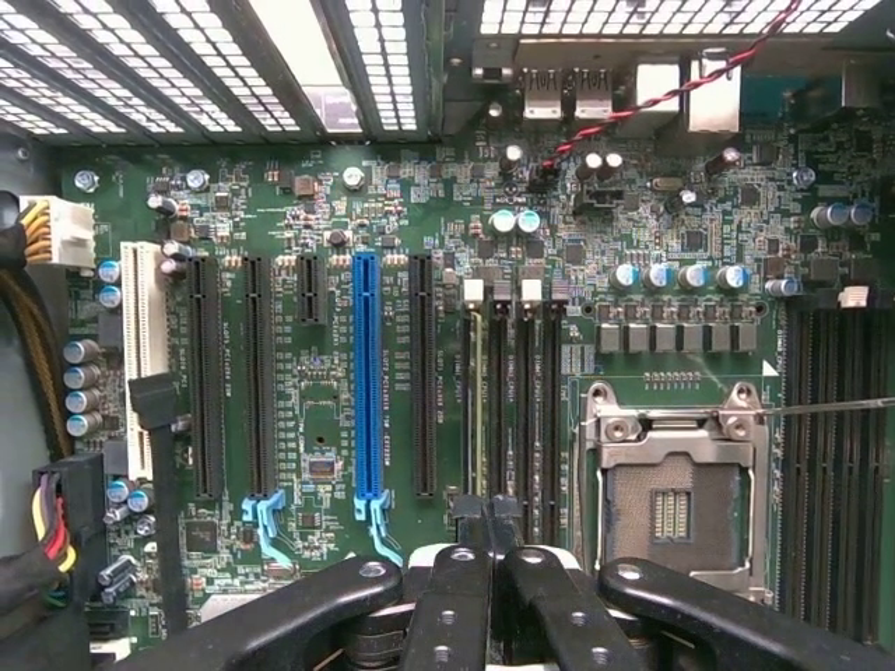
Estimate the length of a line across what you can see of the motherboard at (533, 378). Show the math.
Physical size ~ 27.3 cm
Opposite edges: (70, 401), (786, 366)
Size in pixels = sqrt((786 - 70)**2 + (401 - 366)**2) = 717 px
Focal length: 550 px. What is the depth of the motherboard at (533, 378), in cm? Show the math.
Depth = focal length * physical size / size in pixels = 550 * 27.3 / 717 = 20.9 cm
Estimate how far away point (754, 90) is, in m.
0.200
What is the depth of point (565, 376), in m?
0.212
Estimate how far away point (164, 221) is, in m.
0.207
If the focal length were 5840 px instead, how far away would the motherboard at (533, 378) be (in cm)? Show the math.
Depth = focal length * physical size / size in pixels = 5840 * 27.3 / 717 = 222.4 cm
